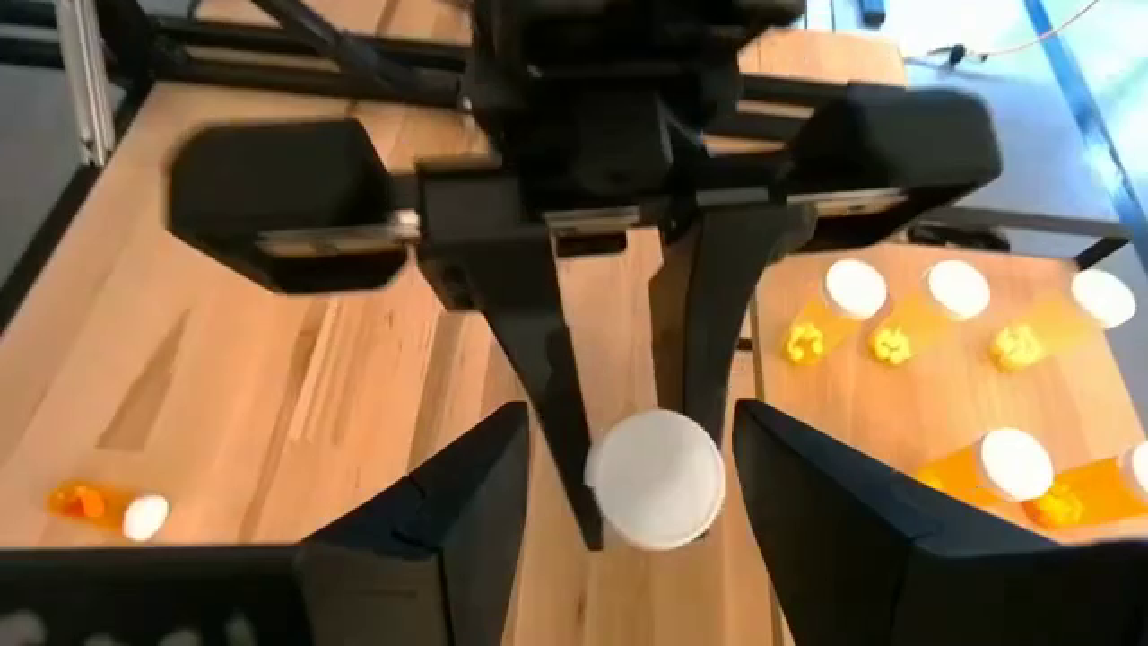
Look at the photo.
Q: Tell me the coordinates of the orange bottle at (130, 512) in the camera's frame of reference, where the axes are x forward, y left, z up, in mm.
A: [356, 284, -117]
